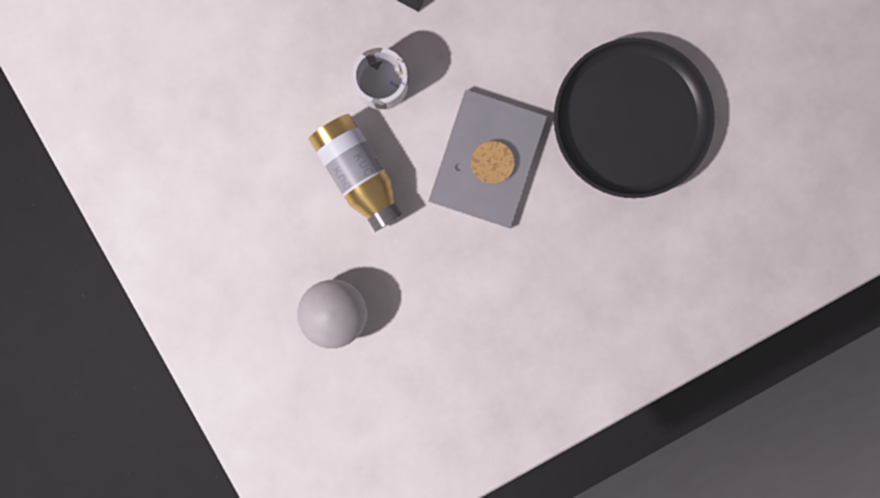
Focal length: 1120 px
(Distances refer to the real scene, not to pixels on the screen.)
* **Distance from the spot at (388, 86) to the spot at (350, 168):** 92 millimeters
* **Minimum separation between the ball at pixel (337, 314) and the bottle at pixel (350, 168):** 52 millimeters
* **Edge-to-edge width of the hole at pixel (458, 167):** 7 millimeters
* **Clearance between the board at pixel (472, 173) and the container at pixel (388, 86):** 50 millimeters
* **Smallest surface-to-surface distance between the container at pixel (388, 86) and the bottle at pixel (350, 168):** 17 millimeters
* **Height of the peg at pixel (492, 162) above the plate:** 7 millimeters
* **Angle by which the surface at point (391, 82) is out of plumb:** 90°
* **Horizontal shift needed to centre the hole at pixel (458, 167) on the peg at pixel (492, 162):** 31 millimeters
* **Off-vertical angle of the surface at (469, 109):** 90°
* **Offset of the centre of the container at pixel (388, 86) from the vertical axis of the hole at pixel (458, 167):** 105 millimeters
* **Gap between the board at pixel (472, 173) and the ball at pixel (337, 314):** 104 millimeters
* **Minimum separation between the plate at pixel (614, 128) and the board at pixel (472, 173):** 6 millimeters
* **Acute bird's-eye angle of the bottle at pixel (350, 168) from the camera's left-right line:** 58°
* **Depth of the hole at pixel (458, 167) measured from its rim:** 3 millimeters
